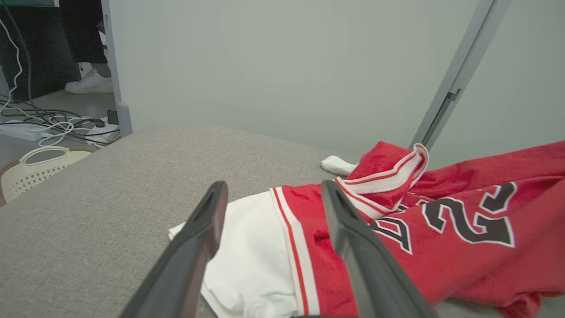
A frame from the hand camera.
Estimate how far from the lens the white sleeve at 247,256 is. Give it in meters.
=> It's 0.21 meters away.
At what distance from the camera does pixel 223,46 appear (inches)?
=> Depth: 27 inches.
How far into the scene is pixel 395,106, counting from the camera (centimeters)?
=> It's about 68 centimeters away.
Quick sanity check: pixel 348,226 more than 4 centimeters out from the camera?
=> yes
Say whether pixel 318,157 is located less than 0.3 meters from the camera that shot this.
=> no
